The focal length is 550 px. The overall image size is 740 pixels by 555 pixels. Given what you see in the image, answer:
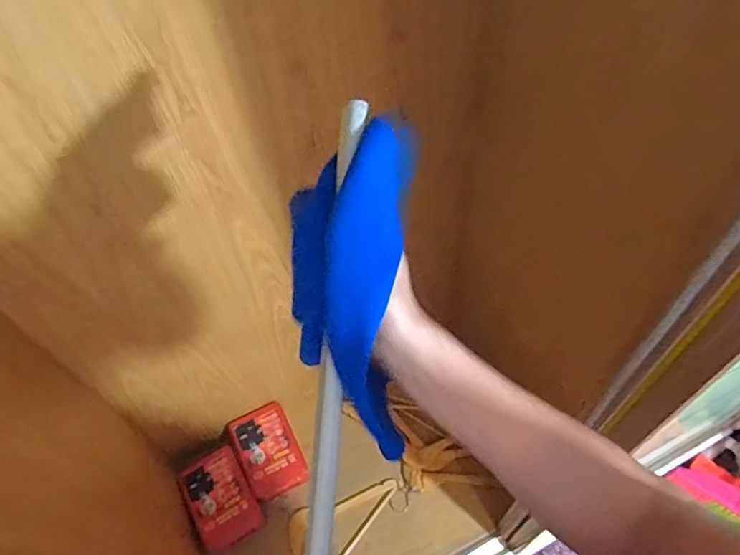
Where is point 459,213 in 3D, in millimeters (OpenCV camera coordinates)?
(180, -130, 1105)

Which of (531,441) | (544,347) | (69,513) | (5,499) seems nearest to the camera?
(531,441)

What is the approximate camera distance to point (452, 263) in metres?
1.189

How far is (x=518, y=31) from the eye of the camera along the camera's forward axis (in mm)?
756

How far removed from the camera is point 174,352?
41.21 inches

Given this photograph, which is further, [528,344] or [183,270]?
[528,344]

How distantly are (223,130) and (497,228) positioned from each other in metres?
0.562

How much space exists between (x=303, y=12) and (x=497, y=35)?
29.1 centimetres

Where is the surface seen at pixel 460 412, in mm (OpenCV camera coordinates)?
(64, 95, 386)

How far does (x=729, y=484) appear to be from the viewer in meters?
1.251

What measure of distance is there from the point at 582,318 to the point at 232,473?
2.740 ft

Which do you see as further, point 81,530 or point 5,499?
point 81,530

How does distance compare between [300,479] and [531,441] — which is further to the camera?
[300,479]

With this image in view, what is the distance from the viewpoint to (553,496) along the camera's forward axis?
0.373 meters

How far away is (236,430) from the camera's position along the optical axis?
131.5 cm

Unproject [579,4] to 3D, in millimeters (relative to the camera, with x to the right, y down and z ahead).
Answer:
(256, -334, 671)

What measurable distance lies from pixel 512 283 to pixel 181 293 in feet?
2.089

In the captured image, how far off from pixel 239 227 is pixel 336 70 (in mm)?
306

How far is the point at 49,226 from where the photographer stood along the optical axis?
71.7 cm

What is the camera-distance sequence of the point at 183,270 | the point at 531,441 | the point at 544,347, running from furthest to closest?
the point at 544,347, the point at 183,270, the point at 531,441

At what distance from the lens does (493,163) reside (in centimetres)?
97.0

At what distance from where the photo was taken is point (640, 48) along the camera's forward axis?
63.0 centimetres

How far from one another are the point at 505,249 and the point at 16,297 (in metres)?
0.830
